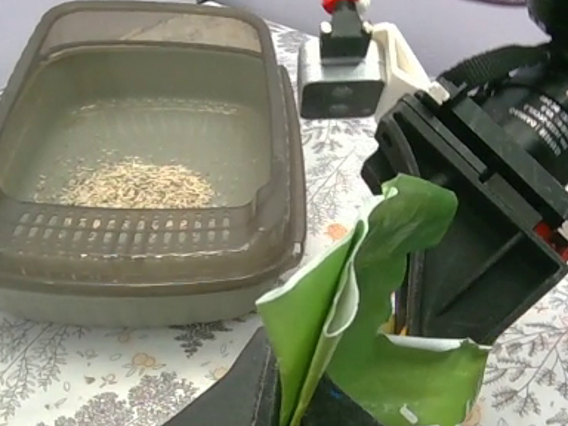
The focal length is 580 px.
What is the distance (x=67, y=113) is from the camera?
0.63 metres

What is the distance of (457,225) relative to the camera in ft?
0.81

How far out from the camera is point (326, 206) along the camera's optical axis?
558mm

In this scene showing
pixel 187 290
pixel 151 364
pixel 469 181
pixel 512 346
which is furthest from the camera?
pixel 512 346

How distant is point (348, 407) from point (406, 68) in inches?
8.53

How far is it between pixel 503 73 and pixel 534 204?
0.218 ft

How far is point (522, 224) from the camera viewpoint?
23.5 cm

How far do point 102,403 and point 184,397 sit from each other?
0.06 metres

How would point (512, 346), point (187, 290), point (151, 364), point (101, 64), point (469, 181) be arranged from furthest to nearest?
point (101, 64)
point (512, 346)
point (151, 364)
point (187, 290)
point (469, 181)

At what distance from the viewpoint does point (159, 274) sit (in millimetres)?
379

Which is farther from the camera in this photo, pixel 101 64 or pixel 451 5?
pixel 451 5

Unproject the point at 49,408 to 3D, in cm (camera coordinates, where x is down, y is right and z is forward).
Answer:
(13.2, -15.8, 37.8)

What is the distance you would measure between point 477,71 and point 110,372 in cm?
30.6

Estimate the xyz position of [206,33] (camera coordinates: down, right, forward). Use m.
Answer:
(-0.182, -0.079, 0.615)

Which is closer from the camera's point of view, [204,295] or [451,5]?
[204,295]

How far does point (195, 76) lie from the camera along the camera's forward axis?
66.2 cm

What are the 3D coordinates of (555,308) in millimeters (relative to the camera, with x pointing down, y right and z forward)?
(79, 225, 471)

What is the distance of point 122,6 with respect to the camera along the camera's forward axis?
1.934 feet

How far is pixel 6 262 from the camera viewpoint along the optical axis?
376mm

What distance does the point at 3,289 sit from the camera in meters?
0.38

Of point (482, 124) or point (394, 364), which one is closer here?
point (394, 364)

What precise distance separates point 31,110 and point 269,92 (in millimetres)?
226

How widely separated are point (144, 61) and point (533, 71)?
0.48 meters
